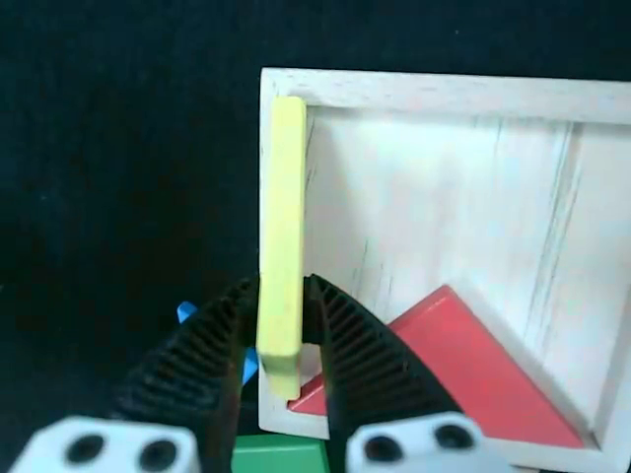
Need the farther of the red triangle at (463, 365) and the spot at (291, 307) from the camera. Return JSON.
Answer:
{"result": "red triangle at (463, 365)"}
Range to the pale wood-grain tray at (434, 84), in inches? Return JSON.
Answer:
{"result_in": 4.9}
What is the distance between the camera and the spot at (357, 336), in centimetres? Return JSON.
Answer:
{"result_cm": 10.7}
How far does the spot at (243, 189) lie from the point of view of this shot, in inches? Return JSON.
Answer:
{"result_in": 5.8}
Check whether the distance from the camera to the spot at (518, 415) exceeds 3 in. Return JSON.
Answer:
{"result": true}
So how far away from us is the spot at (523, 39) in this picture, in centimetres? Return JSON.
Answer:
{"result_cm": 12.1}
